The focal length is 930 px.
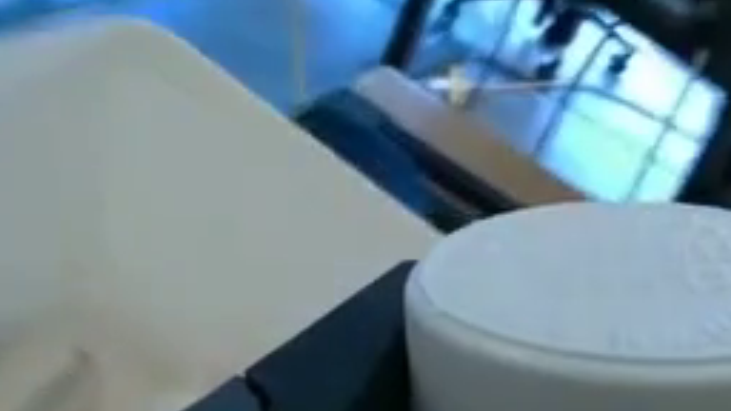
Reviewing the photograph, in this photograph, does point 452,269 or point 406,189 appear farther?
point 406,189

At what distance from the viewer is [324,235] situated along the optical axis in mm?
477

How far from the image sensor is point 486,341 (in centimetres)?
7.6

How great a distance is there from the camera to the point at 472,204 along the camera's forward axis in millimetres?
809

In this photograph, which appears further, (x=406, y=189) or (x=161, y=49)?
(x=406, y=189)

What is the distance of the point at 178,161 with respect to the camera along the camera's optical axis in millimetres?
512

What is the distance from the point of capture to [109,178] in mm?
531

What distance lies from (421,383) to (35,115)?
441mm

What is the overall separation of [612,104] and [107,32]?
97.79 inches

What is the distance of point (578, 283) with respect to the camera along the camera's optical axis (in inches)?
3.31

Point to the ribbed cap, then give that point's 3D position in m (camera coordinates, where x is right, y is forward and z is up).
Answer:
(646,306), at (0.025, 0.080, -0.009)

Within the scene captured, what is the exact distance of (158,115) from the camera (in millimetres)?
507

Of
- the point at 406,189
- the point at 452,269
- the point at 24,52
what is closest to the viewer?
the point at 452,269

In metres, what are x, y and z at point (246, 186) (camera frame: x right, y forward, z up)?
(-0.059, 0.494, 0.010)

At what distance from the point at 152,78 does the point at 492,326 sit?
17.53 inches

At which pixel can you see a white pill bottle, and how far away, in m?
(646, 369), 0.071 m

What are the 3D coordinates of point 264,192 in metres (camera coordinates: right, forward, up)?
(-0.049, 0.490, 0.007)

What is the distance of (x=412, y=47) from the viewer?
247.4cm
